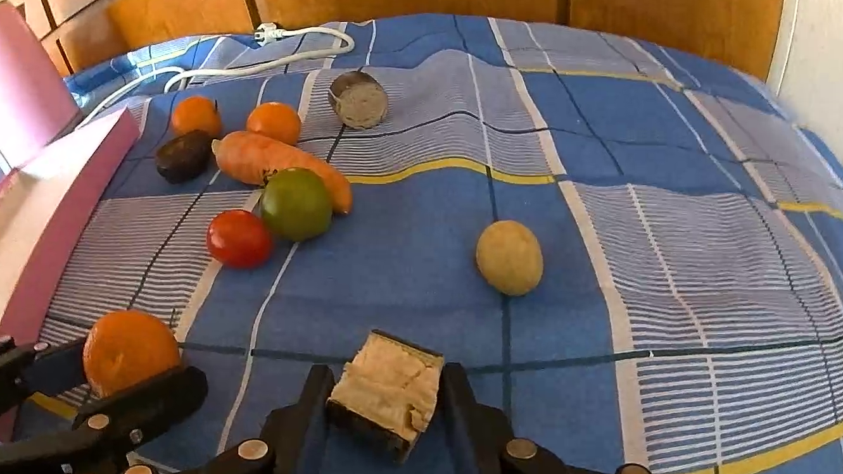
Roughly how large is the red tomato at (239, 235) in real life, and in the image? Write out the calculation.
Actual size ~ 2.6 cm
Edge pixels: (239, 209), (239, 268)
Apparent size = 268 - 209 = 59 px
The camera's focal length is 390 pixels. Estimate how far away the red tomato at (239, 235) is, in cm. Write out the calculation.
Depth = focal length * actual size / apparent size = 390 * 2.6 / 59 = 17.2 cm
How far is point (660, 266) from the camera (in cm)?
13.9
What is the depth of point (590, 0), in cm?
33.7
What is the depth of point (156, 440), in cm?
11.5
